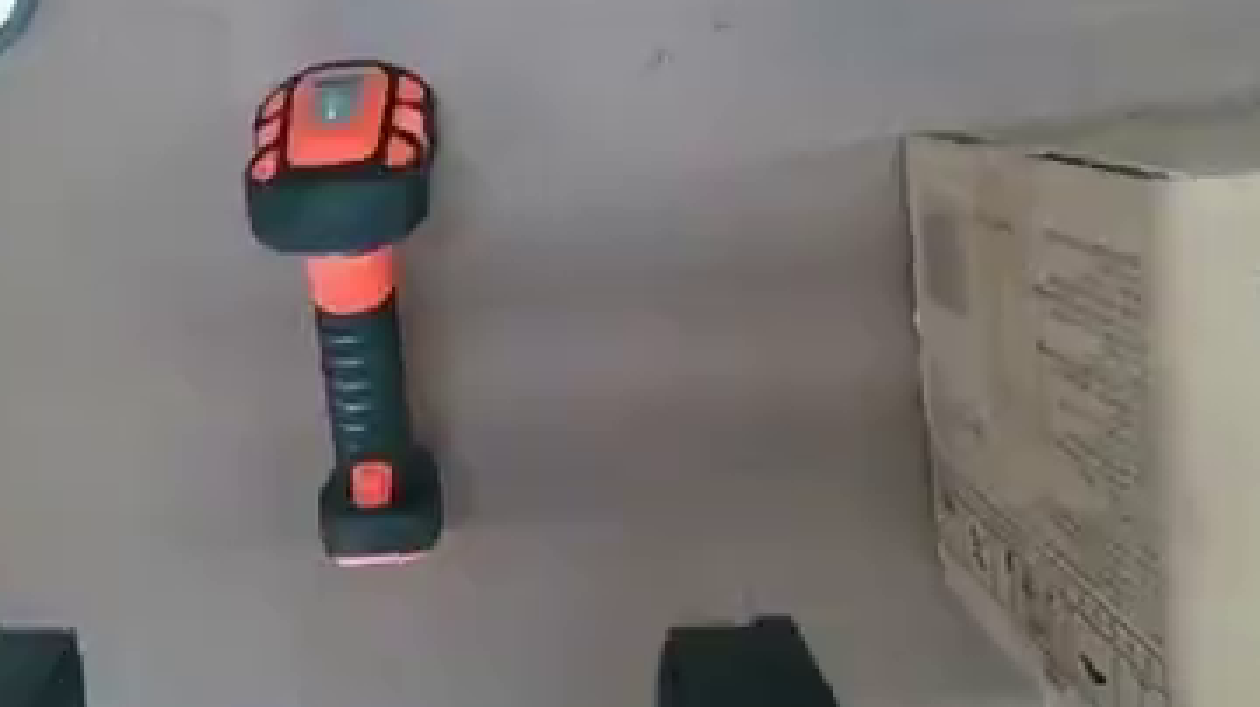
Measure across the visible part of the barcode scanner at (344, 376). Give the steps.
Physical span ≈ 20.7 cm
Edge pixels: (339, 61), (348, 561)
Apparent span = sqrt((348 - 339)^2 + (561 - 61)^2) = 500 px
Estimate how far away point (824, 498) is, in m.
0.59
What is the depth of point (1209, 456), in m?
0.35
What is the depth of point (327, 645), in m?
0.61
